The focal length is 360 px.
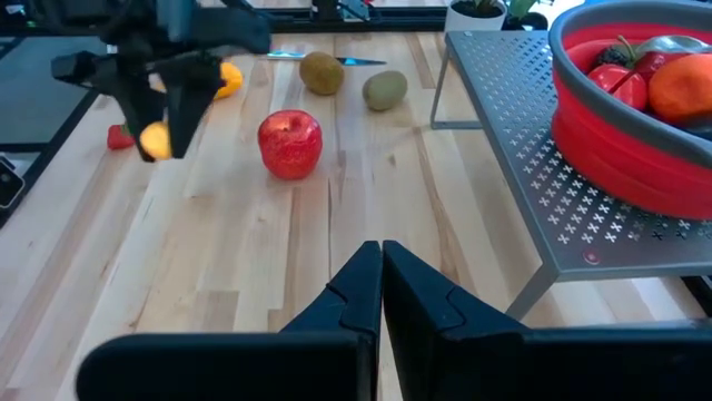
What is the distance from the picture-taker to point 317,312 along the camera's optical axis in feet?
0.212

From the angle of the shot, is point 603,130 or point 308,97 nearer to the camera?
point 603,130

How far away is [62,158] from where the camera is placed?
18.45 inches

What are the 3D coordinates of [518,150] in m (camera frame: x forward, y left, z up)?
(0.288, -0.132, 0.038)

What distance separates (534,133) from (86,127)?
574 millimetres

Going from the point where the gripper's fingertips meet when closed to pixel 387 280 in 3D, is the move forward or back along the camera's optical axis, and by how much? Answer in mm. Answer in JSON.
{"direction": "back", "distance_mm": 19}

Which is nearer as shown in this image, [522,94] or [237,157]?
[522,94]

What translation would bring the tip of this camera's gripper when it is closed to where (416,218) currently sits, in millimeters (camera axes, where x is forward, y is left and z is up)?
(303, -60, -4)

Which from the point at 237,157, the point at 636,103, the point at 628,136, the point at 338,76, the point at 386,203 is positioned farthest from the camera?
the point at 338,76

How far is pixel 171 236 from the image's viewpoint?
1.283 feet

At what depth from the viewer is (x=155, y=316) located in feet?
1.090

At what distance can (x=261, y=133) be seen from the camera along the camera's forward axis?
409 millimetres

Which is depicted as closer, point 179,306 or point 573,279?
point 573,279

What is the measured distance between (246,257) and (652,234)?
340 millimetres

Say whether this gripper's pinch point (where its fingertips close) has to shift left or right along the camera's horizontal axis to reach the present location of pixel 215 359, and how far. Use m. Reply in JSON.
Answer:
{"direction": "left", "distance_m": 0.024}

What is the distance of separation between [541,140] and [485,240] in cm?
13.5

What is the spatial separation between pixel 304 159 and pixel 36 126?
1.354ft

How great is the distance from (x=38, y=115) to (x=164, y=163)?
0.794 feet

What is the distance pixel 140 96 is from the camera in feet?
1.001

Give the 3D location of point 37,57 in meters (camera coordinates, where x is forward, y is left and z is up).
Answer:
(0.637, 0.562, 0.250)

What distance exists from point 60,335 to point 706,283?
610mm

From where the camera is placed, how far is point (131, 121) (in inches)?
11.66

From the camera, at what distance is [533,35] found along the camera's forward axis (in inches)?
16.32

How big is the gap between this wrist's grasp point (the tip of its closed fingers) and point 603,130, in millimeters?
179

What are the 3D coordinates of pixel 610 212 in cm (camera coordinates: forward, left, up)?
(24.7, -17.6, -0.9)

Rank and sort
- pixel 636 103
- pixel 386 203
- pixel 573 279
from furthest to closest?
1. pixel 386 203
2. pixel 636 103
3. pixel 573 279

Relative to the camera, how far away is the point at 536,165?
0.908 feet
